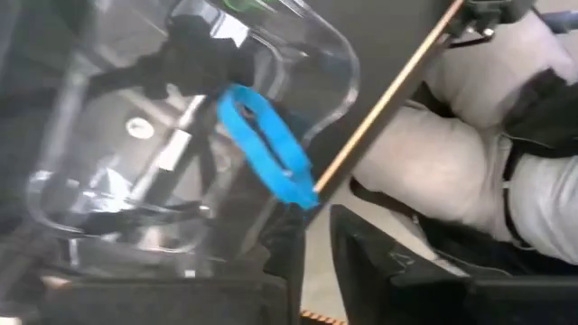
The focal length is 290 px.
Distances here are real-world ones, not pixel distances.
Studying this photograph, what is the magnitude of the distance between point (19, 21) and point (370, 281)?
26.7 cm

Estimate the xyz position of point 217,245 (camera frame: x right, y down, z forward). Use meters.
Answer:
(-0.080, 0.086, 0.314)

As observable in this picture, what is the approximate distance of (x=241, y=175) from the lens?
0.960 ft

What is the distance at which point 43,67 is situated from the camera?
0.207 metres

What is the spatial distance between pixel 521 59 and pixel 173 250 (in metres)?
0.589

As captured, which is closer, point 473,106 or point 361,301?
point 361,301

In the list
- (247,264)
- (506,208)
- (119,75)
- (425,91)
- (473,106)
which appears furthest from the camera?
(425,91)

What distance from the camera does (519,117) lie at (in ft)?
1.590

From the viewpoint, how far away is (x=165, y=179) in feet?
0.880

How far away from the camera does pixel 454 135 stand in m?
0.524

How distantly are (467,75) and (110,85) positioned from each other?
0.559 metres

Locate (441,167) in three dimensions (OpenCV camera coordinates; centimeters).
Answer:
(26.7, 0.4, 51.9)

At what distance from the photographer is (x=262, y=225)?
0.326 metres

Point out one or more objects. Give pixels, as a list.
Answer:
- blue rubber band (267,143)

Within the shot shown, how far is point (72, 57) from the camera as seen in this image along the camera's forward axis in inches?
8.26

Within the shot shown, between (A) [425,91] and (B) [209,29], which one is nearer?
(B) [209,29]

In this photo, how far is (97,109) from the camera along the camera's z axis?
227 millimetres

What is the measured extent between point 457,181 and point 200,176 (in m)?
0.450
